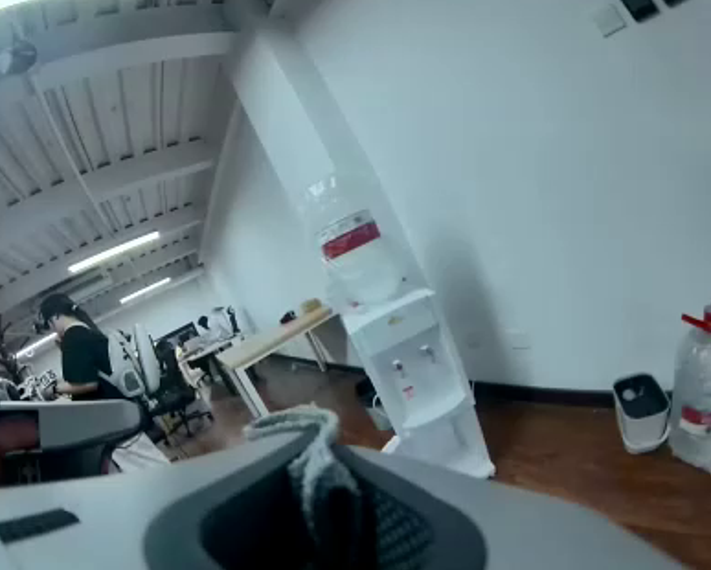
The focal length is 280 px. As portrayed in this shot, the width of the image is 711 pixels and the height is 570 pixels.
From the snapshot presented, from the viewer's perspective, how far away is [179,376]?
2771mm

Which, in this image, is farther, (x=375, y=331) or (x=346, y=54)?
(x=346, y=54)

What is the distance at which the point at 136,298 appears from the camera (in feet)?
12.285

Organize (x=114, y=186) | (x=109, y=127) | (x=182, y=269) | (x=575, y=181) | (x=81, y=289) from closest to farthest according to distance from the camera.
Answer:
(x=575, y=181) < (x=109, y=127) < (x=114, y=186) < (x=81, y=289) < (x=182, y=269)

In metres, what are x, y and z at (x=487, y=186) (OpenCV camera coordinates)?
(0.536, -0.396, 1.052)

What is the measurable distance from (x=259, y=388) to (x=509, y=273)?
305.3 cm

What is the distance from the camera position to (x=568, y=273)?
0.937m

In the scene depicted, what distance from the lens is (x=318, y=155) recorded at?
130.5 centimetres

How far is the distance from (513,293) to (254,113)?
1754 mm

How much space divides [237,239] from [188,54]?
86.99 inches

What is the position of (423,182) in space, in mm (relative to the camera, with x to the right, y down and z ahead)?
(322, -478, 1262)

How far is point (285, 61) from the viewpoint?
1.229 m

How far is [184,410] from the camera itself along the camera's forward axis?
2.844m

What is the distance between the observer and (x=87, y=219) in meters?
2.372

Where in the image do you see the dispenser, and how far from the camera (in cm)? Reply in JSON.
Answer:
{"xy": [414, 350], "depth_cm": 86.2}

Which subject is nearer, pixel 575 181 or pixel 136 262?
pixel 575 181

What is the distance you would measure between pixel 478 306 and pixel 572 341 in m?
0.453

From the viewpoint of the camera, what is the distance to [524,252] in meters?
1.048

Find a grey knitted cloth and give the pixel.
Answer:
(327, 486)
